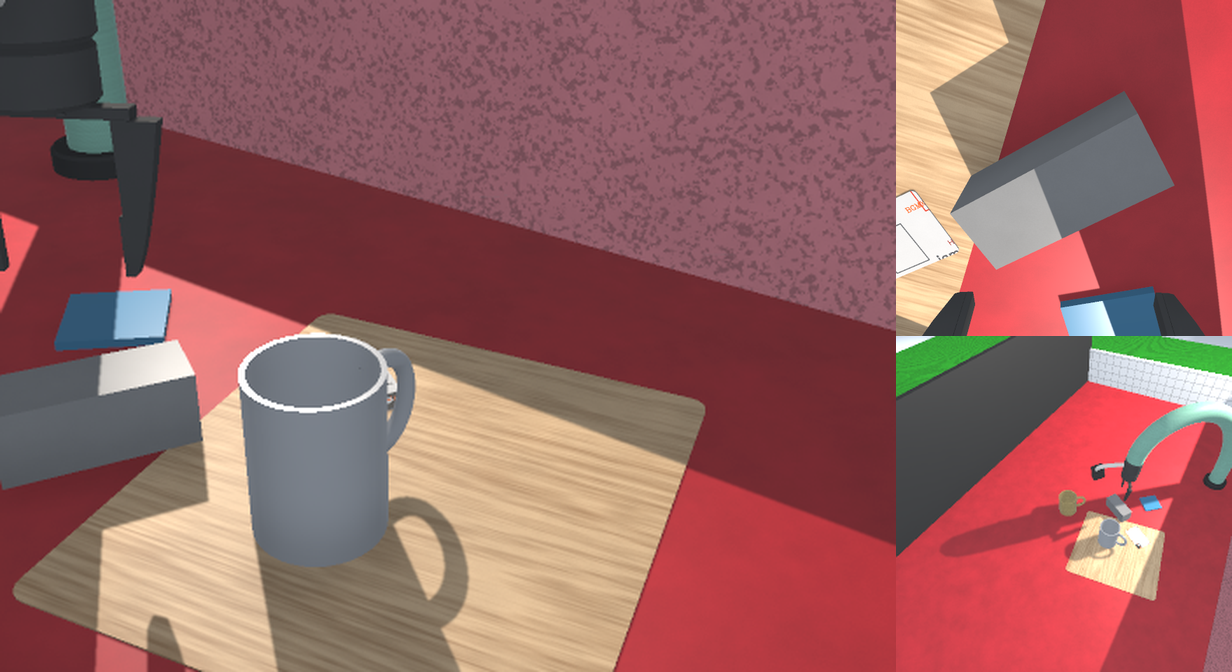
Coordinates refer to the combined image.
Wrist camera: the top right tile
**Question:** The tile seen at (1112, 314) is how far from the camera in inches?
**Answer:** roughly 10.5 in

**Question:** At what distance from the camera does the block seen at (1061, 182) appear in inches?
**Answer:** roughly 7.0 in

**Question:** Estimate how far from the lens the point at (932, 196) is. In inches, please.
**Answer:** roughly 9.2 in

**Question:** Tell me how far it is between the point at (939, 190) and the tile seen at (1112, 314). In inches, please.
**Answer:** roughly 6.0 in

